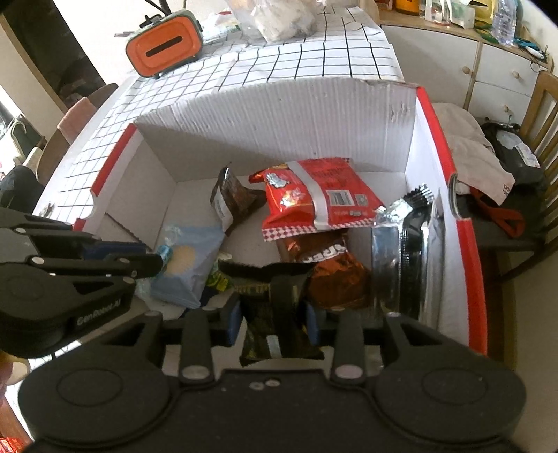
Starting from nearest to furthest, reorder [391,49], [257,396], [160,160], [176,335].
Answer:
1. [257,396]
2. [176,335]
3. [160,160]
4. [391,49]

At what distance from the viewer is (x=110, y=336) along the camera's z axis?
66 mm

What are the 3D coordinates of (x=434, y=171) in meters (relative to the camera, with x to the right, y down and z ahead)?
(0.104, -0.043, 0.142)

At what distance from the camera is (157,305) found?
8.67 inches

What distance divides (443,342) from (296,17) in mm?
633

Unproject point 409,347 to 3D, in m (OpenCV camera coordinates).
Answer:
(0.038, 0.031, 0.062)

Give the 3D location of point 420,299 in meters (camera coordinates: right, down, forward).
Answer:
(0.085, 0.036, 0.130)

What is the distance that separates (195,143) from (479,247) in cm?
61.2

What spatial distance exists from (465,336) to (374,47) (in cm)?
53.8

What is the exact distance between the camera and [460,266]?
0.337ft

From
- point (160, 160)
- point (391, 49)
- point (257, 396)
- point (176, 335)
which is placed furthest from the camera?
point (391, 49)

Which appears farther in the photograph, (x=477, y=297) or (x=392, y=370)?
(x=477, y=297)

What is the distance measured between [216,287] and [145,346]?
0.16 m

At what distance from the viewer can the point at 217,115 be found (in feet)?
0.72

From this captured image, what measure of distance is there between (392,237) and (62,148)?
3.194 feet

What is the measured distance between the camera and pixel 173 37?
46.1cm

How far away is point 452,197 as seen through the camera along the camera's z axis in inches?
4.62

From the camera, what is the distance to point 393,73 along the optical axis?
339mm

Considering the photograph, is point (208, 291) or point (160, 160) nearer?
point (208, 291)

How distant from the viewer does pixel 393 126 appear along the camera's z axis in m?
0.19

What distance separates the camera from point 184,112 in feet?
0.72

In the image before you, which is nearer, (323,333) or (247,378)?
(247,378)

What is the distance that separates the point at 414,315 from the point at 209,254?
17.0cm
